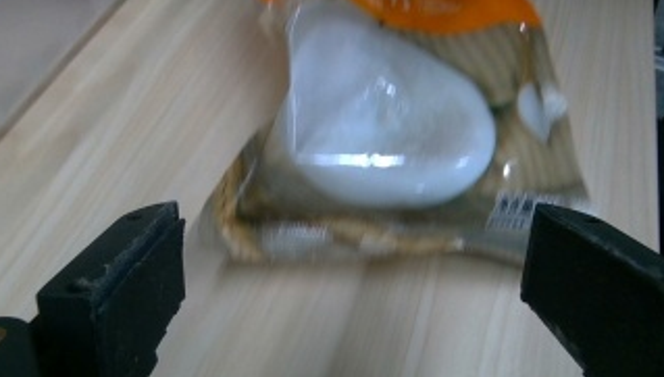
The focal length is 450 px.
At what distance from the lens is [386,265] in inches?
6.57

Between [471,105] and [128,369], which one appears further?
[471,105]

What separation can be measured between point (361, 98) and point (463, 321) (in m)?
0.09

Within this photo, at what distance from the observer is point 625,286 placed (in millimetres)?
62

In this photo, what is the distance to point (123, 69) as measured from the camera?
202 millimetres

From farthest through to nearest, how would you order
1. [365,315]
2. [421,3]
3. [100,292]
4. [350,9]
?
[421,3] > [350,9] > [365,315] > [100,292]

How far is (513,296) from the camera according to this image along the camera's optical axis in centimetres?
16.6

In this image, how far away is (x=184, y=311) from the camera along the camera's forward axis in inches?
5.90

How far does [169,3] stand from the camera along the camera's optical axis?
0.23 metres

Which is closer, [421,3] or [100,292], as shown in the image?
[100,292]

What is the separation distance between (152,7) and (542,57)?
188 mm

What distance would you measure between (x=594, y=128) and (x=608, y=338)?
17.8cm

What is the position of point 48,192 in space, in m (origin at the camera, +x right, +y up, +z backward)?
(-0.108, -0.002, -0.167)

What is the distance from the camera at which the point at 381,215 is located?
0.15 meters

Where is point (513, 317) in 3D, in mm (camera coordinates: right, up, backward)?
(64, -46, -162)

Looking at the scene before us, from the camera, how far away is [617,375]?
6.3 centimetres

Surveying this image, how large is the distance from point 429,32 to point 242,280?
5.20 inches

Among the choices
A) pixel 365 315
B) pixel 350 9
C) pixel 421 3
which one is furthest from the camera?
pixel 421 3

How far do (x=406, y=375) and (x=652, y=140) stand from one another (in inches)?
6.45

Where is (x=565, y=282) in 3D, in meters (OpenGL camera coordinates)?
(0.038, -0.015, -0.074)

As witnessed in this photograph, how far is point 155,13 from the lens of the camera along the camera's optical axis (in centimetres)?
22.4

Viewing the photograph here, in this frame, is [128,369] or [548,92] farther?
[548,92]

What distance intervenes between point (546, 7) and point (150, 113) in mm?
221
